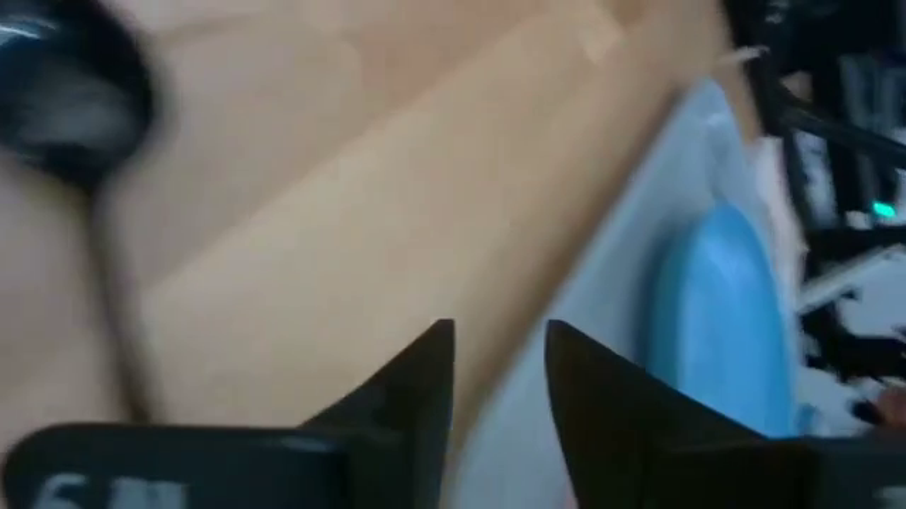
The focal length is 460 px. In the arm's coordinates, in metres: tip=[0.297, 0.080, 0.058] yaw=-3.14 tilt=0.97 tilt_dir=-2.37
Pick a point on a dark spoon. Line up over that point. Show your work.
Dark spoon: pixel (77, 91)
Spot straight below the gripper: (344, 351)
Gap right in the image ≈ -0.082 m
Gap up in the image ≈ 0.058 m
Image right, in the arm's axes = (cos(yaw), sin(yaw)) = (cos(-3.14), sin(-3.14)) = (-1.000, -0.002)
Image up, in the arm's axes = (-sin(yaw), cos(yaw)) = (0.002, -1.000)
Move = gap right · image right + gap up · image up = -0.082 · (-1.000, -0.002) + 0.058 · (0.002, -1.000) = (0.082, -0.058) m
Target = tip + move = (0.297, 0.080) + (0.082, -0.058) = (0.379, 0.022) m
Distance to move = √(0.082² + (-0.058)²) = 0.100 m
Lined up before moving (within 0.02 m)? 0.100 ≥ 0.02, so no
